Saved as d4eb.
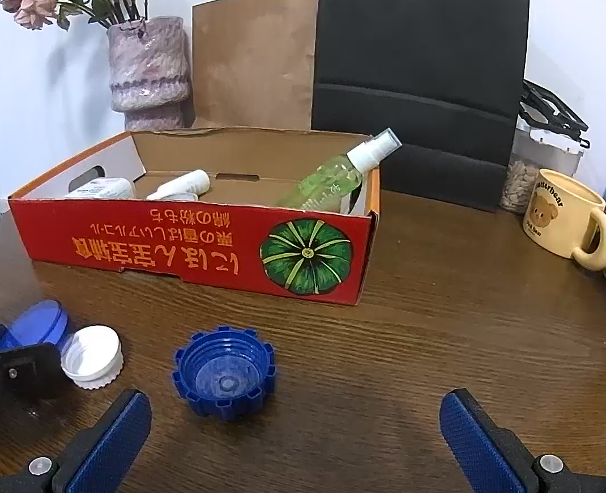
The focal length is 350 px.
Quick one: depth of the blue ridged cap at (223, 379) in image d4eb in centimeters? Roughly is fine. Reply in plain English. Roughly 17 cm from the viewpoint.
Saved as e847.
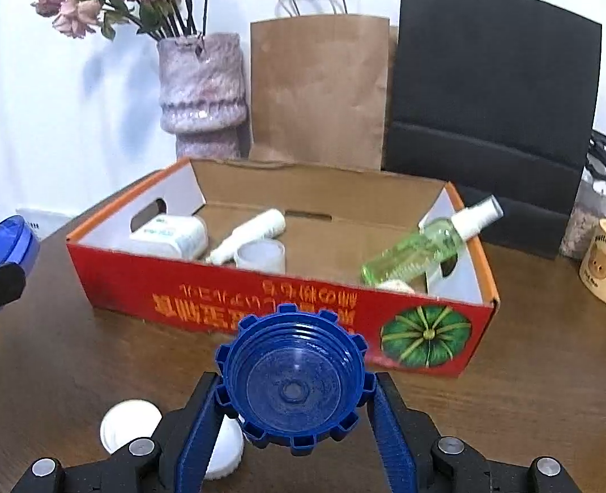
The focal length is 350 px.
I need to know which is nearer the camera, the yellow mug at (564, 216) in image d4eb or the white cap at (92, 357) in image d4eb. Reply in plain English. The white cap is closer.
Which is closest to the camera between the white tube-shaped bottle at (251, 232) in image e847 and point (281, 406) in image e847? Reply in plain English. Pretty sure it's point (281, 406) in image e847.
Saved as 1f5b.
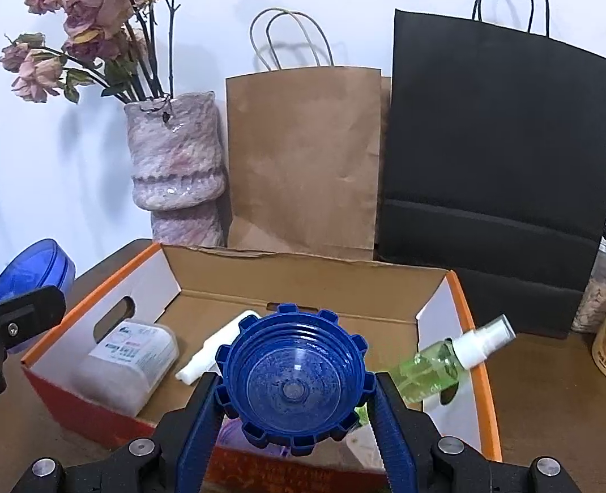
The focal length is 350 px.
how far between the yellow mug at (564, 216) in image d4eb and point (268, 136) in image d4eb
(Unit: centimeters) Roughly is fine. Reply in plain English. It comes to 35 cm.
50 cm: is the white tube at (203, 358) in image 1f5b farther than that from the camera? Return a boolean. False
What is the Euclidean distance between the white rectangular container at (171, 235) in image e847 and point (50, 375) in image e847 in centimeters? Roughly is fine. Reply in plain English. About 16 cm.
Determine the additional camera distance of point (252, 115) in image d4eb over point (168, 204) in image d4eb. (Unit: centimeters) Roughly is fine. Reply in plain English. Something like 26 cm.
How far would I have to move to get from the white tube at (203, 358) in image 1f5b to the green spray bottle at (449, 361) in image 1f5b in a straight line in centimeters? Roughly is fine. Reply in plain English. Best guess: 19 cm.
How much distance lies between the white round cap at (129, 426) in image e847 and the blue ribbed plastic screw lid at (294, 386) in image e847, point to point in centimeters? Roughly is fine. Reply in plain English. That's roughly 12 cm.
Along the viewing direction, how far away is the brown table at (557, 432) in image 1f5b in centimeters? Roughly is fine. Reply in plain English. Around 21 cm.
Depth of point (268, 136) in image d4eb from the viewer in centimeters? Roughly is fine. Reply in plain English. The depth is 40 cm.
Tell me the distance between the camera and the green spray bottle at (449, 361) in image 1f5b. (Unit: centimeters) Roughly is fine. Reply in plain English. About 20 cm.
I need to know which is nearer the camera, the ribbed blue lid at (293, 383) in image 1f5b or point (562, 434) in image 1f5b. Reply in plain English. The ribbed blue lid at (293, 383) in image 1f5b is in front.
